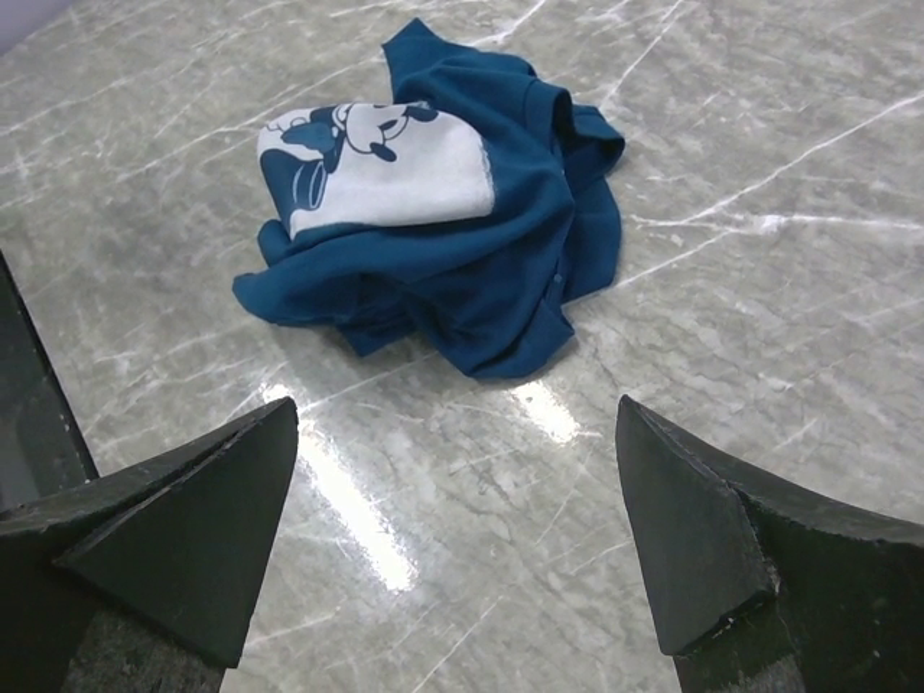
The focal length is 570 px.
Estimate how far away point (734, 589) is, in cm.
8.1
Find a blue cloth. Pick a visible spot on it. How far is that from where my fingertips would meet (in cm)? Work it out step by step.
Where the fingertips would meet: pixel (452, 414), depth: about 14.9 cm
Blue cloth: pixel (451, 212), depth: about 30.0 cm
Forward = object depth - fingertip depth = 30.0 - 14.9 = 15.1 cm
Right of the fingertips: about -0.6 cm
Down from the fingertips: about -8.7 cm
Straight-line distance = sqrt(forward^2 + right^2 + down^2) = sqrt(15.1^2 + (-0.6)^2 + (-8.7)^2) = 17.4 cm
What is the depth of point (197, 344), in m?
0.41
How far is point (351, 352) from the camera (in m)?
0.38
